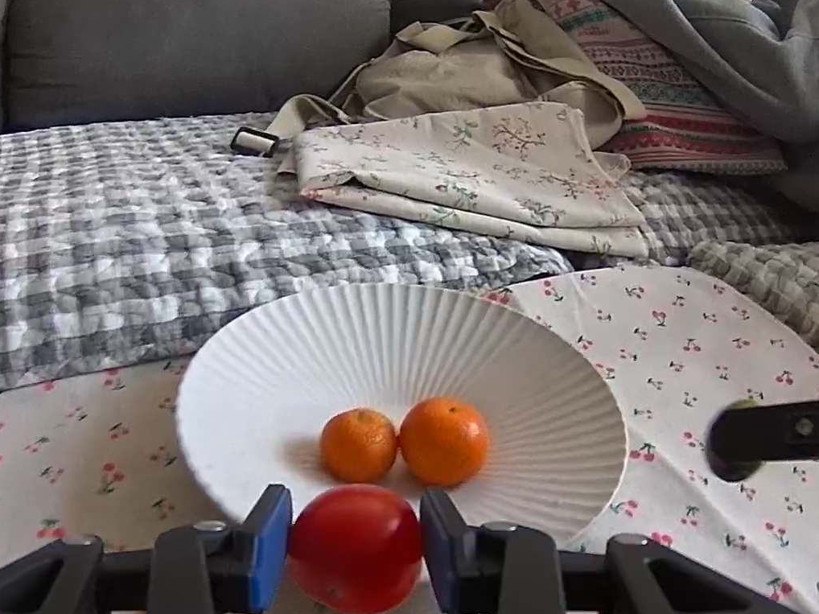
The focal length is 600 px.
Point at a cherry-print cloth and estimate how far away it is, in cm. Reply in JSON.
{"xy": [693, 349], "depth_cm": 38.5}
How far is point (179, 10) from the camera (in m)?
0.693
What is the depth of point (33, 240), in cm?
35.5
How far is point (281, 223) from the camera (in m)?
0.416
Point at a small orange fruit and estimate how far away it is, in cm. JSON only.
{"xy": [442, 433], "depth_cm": 26.5}
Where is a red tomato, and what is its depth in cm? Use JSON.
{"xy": [357, 538], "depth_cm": 13.4}
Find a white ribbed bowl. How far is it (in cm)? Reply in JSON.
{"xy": [308, 356], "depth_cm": 33.0}
